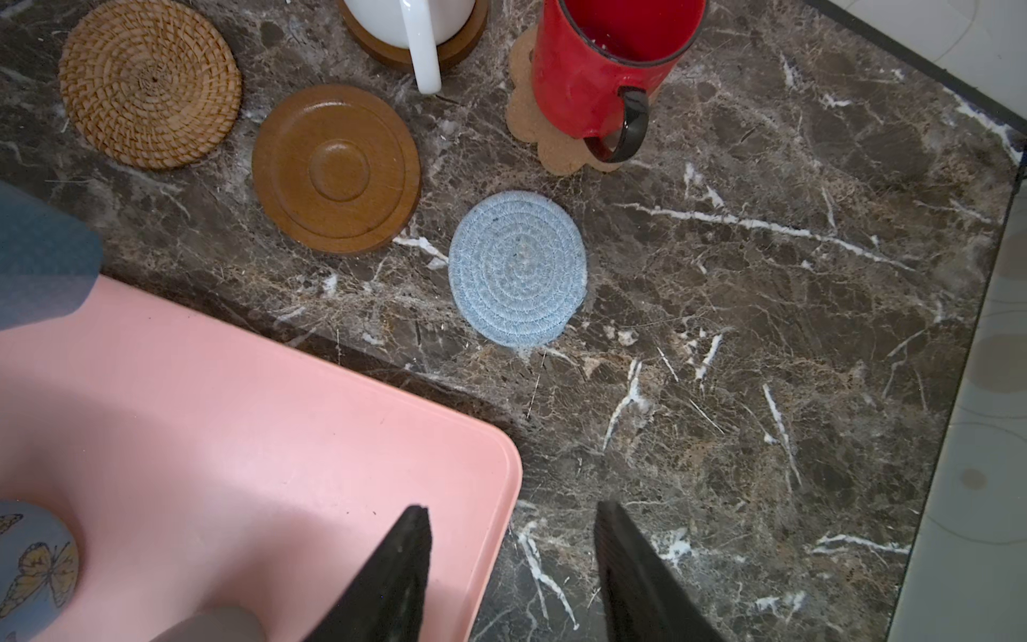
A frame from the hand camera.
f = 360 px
the grey-white woven round coaster at (519, 275) physical width (centimetres): 10.2
the red mug at (594, 70) to the cork-like paw coaster at (565, 152) dist (centimetres): 7.7
viewer distance to the tan rattan round coaster at (151, 83) (centimetres): 23.8
Euclidean distance the grey-white woven round coaster at (519, 275) to the tan rattan round coaster at (151, 83) (centimetres): 27.2
